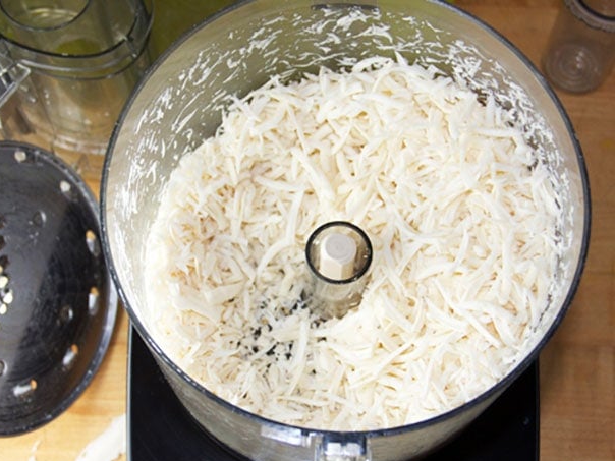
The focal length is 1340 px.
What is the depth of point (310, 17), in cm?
67.6
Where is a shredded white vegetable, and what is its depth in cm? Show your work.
Location: (412, 221)
Edge pixels: (150, 303), (553, 196)
Apparent size = √((553 − 150)² + (303 − 196)²) = 417 px
True size ≈ 20.2 cm
Depth = focal length × true size ÷ apparent size = 1340 × 20.2 ÷ 417 = 64.9 cm
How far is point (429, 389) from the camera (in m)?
0.61
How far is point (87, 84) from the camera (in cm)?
74.0
